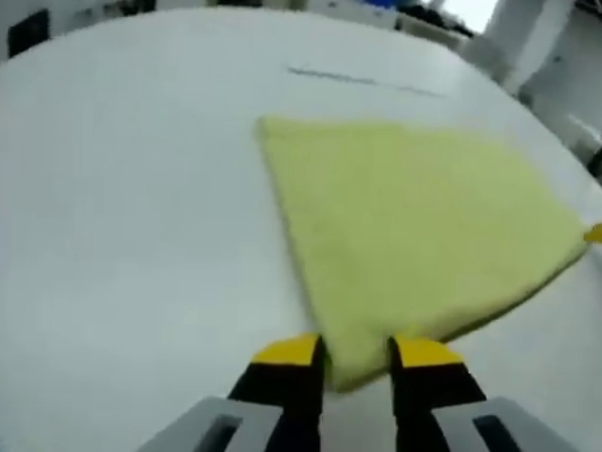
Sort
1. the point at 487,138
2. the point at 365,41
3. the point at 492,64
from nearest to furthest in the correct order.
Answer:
the point at 487,138 → the point at 365,41 → the point at 492,64

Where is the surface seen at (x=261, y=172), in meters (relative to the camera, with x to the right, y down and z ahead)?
(-0.029, -0.038, 0.196)

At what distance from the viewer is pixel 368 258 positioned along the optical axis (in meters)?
0.15

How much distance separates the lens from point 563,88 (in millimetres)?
2351

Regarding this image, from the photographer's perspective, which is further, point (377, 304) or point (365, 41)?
point (365, 41)

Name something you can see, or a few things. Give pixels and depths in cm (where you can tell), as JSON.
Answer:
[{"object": "pale yellow fluffy cloth", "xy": [415, 214], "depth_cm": 18.6}, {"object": "white table", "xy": [94, 214]}]

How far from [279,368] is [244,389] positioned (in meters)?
0.02

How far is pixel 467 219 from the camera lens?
0.19 meters

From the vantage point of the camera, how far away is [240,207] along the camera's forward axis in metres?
0.17

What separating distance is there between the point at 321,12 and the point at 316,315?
2.25 meters

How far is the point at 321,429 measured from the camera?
0.326ft

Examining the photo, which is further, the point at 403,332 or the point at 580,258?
the point at 580,258

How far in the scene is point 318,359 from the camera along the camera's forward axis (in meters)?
0.09

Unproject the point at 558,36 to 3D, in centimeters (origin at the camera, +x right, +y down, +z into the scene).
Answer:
(353.4, -283.7, 195.1)

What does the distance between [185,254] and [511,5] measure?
5095mm

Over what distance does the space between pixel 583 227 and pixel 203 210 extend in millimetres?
443

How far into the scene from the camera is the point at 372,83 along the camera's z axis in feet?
1.17

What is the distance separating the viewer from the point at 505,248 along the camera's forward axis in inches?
7.00
